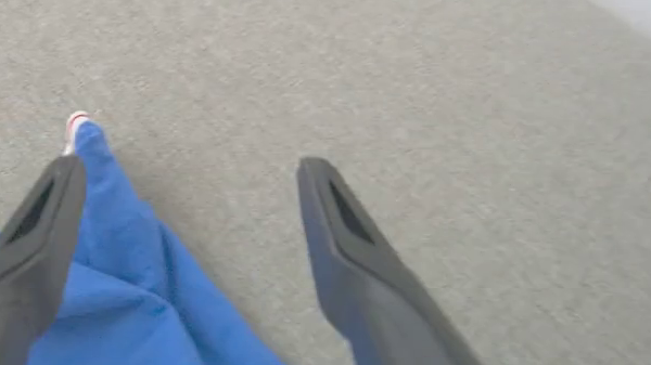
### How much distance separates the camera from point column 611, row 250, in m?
Around 0.276 meters

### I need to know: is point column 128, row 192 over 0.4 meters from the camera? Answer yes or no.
No

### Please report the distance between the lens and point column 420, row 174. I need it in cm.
Around 27.9 centimeters

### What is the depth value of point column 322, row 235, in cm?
Around 9.5 centimeters

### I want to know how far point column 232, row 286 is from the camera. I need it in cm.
Around 23.7 centimeters

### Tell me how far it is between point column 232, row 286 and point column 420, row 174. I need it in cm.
Around 10.8 centimeters

